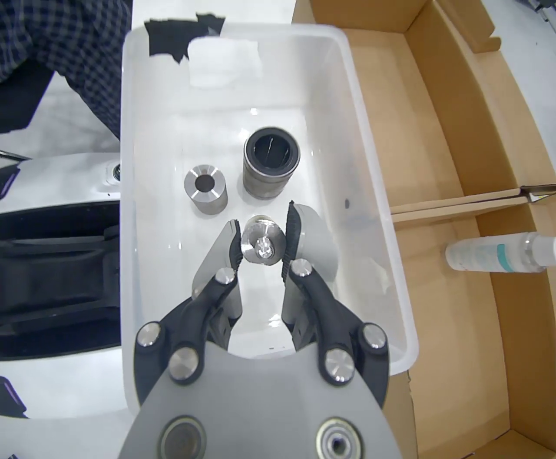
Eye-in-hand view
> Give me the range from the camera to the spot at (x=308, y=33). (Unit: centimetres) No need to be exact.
Roughly 19 cm
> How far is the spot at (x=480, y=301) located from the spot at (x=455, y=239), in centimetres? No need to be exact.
Roughly 9 cm
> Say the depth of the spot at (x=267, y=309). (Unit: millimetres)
Roughly 235 mm
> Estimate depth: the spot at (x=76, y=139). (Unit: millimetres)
Roughly 780 mm
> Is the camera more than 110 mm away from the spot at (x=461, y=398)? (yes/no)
Yes
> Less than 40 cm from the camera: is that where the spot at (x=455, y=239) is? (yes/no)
Yes
